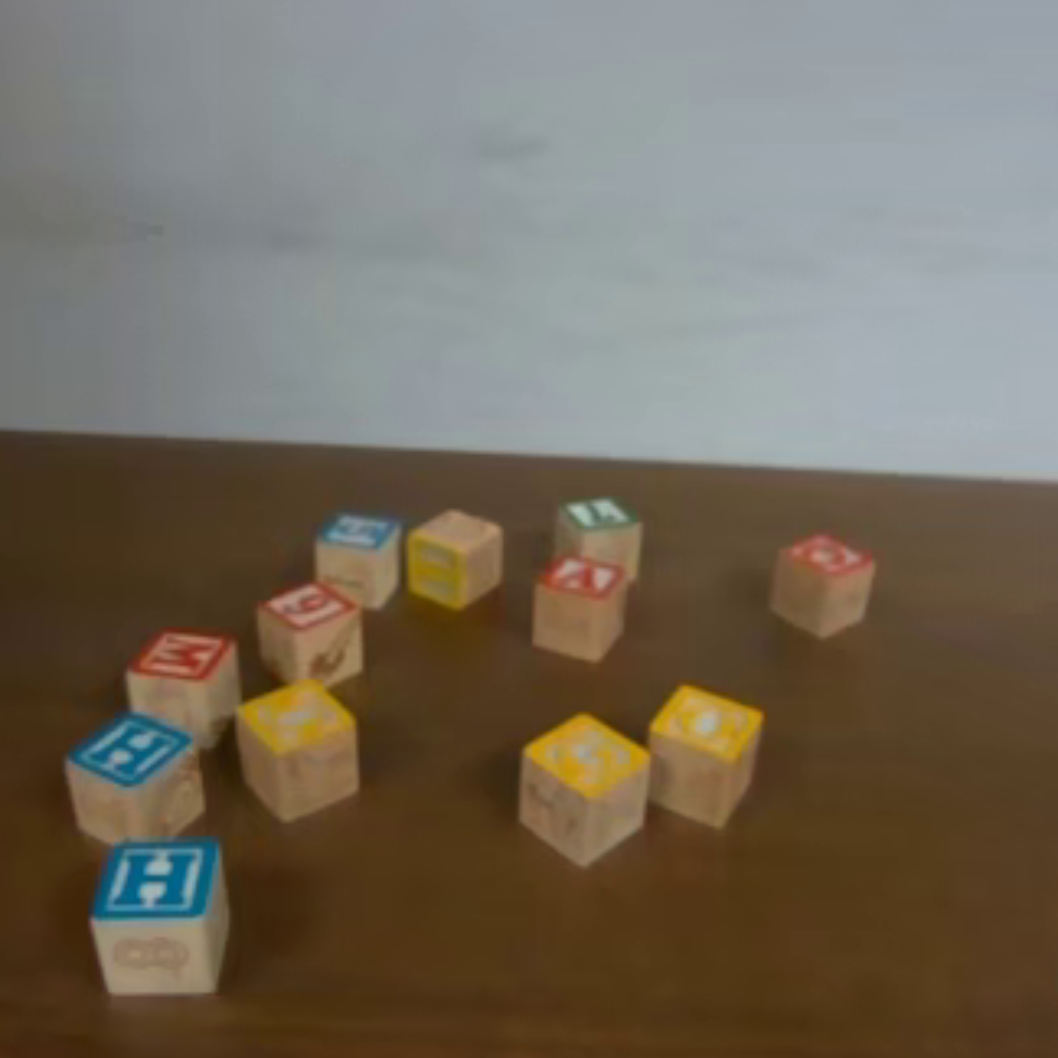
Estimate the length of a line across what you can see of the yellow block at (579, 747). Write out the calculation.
Physical size ~ 2.8 cm
Endpoints: (552, 728), (620, 778)
Size in pixels = sqrt((620 - 552)**2 + (778 - 728)**2) = 84 px
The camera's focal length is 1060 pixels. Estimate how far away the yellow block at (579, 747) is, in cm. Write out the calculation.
Distance from the camera = focal length * physical size / size in pixels = 1060 * 2.8 / 84 = 35.3 cm
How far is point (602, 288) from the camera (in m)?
0.58
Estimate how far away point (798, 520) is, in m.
0.56
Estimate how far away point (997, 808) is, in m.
0.37
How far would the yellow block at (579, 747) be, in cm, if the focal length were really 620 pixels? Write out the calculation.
Distance from the camera = focal length * physical size / size in pixels = 620 * 2.8 / 84 = 20.7 cm
